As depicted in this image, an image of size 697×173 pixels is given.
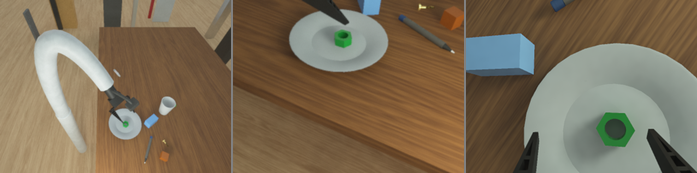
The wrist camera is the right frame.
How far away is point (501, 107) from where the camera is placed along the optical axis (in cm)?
25.4

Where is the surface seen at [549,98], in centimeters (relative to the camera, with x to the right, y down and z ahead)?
(-3.5, 1.3, 23.4)

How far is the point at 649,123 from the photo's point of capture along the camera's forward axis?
22.5 centimetres

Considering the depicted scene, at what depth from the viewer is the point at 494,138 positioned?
25.1 centimetres

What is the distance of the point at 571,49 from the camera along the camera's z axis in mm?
250

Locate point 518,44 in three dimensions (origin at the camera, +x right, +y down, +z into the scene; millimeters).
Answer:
(-66, -43, 216)

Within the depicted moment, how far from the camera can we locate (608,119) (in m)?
0.214

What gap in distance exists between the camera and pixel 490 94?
0.848ft

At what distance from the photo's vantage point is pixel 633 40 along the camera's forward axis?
0.241 meters

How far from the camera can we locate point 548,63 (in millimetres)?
252

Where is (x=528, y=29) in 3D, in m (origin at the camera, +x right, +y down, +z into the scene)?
(-0.067, -0.072, 0.261)

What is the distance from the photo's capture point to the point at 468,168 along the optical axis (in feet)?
0.825
